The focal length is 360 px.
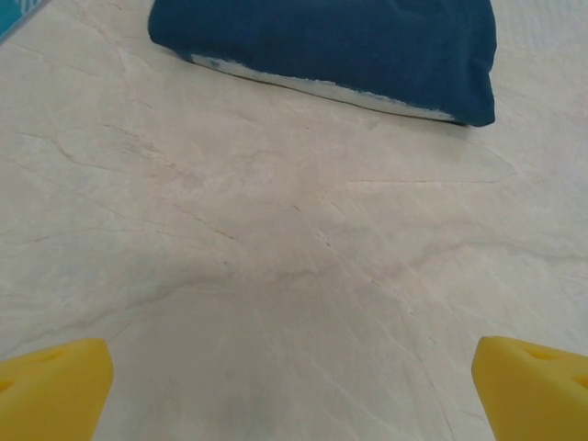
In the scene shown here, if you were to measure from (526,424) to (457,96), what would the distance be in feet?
0.68

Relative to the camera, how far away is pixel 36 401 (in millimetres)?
68

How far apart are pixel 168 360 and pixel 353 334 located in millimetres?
87

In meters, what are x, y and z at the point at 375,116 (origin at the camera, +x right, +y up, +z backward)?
(0.060, 0.074, -0.251)

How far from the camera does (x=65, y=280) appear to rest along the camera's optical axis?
0.17 metres

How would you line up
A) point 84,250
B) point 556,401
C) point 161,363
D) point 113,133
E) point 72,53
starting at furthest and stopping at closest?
point 72,53 > point 113,133 > point 84,250 > point 161,363 > point 556,401

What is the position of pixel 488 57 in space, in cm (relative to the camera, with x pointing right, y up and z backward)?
(13.7, 11.3, -24.5)

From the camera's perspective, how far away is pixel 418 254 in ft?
0.66

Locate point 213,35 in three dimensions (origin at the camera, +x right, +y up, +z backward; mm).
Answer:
(-47, 116, -223)

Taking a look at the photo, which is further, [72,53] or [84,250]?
[72,53]

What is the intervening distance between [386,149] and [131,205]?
160mm

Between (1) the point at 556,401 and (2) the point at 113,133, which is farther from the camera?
(2) the point at 113,133

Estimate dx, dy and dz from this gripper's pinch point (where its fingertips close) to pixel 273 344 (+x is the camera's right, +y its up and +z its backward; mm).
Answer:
(-8, -22, -76)

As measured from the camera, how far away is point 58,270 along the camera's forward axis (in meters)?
0.17

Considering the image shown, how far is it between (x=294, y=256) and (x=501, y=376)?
0.12 m

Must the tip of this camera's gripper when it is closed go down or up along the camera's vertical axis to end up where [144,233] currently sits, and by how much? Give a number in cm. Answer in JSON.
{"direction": "up", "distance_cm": 2.9}

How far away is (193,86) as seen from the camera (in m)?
0.24

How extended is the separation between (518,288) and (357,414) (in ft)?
0.38

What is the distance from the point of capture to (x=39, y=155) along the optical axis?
202 millimetres

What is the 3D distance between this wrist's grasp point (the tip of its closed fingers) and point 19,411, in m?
0.06

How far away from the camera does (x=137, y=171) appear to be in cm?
20.5

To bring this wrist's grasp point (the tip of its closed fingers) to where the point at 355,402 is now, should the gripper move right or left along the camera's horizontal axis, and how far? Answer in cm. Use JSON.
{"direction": "right", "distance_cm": 2.9}

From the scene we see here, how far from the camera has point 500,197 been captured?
0.23 m

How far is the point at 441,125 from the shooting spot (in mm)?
255

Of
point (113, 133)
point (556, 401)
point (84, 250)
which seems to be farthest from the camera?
point (113, 133)
